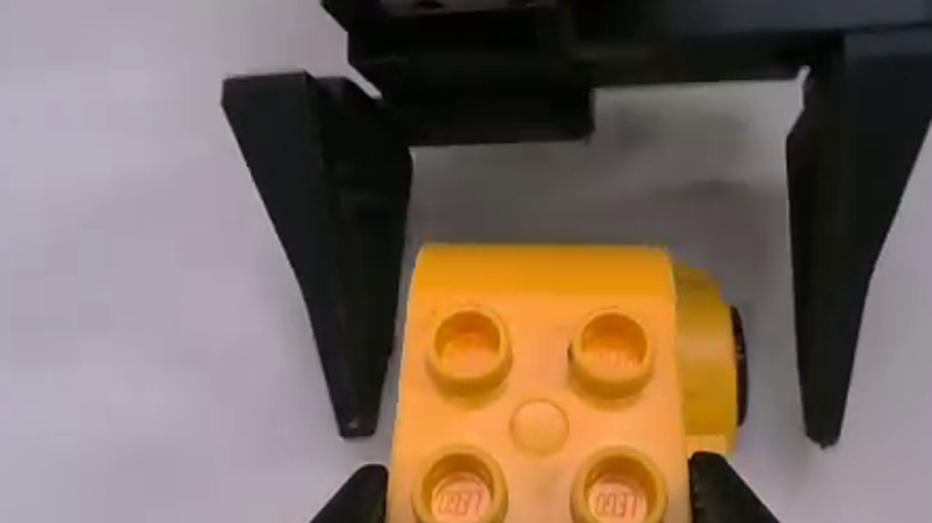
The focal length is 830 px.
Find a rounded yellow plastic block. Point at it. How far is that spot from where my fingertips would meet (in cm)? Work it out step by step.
Where the fingertips would meet: pixel (538, 507), depth ≈ 9.5 cm
Rounded yellow plastic block: pixel (561, 399), depth ≈ 9.2 cm
Ahead = object depth − fingertip depth = 9.2 − 9.5 = -0.3 cm
Right of the fingertips ≈ 0.3 cm
Down from the fingertips ≈ -1.3 cm
Straight-line distance = √(ahead² + right² + down²) = √((-0.3)² + 0.3² + (-1.3)²) = 1.4 cm
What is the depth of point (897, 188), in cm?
14.9
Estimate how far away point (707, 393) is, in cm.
16.4
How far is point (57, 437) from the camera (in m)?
0.202
